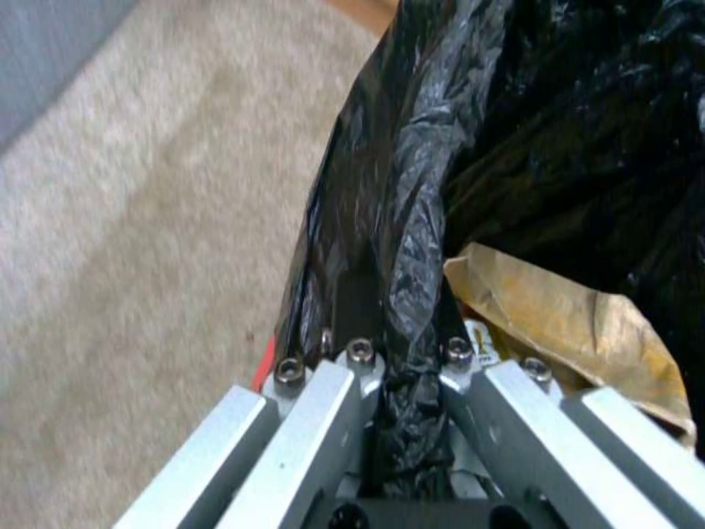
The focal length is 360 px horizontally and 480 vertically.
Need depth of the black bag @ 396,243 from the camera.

Somewhere near 101 mm.

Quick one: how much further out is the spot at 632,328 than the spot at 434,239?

It's 111 mm farther away.

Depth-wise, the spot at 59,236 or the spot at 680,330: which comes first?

The spot at 680,330 is in front.

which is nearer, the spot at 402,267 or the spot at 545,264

The spot at 402,267 is nearer the lens.

